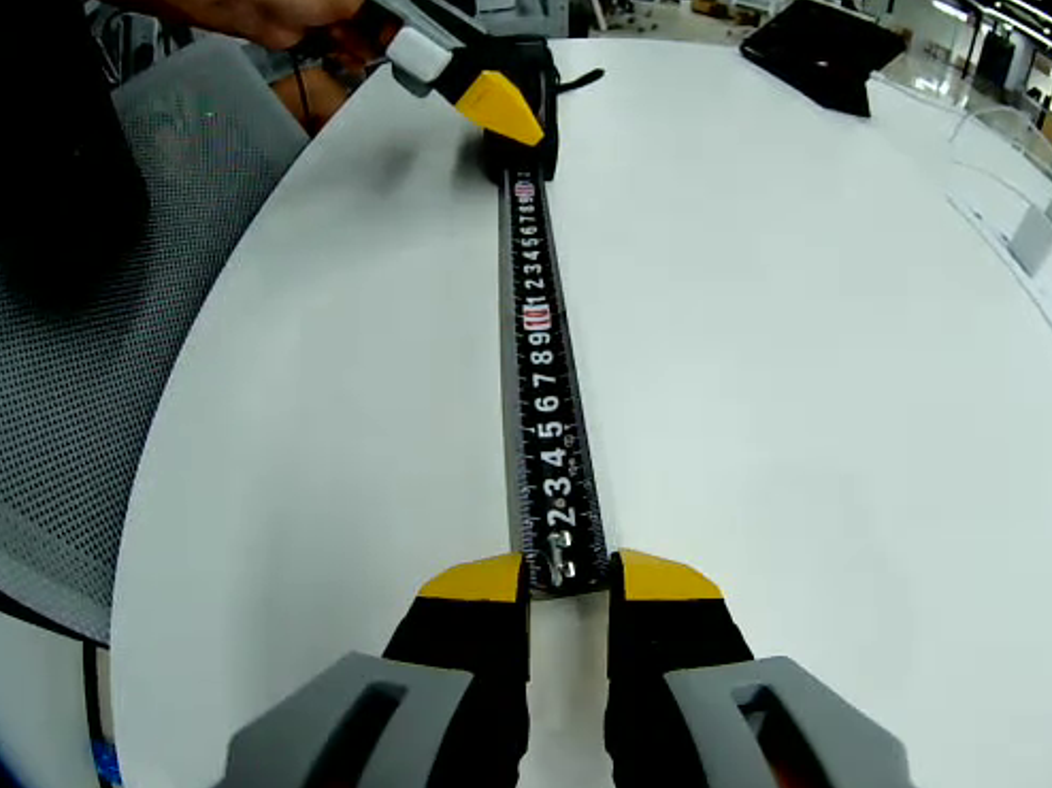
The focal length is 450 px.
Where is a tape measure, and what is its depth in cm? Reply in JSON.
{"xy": [563, 546], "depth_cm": 11.1}
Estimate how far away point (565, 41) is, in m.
0.531
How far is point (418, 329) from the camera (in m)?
0.187
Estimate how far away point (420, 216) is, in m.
0.243
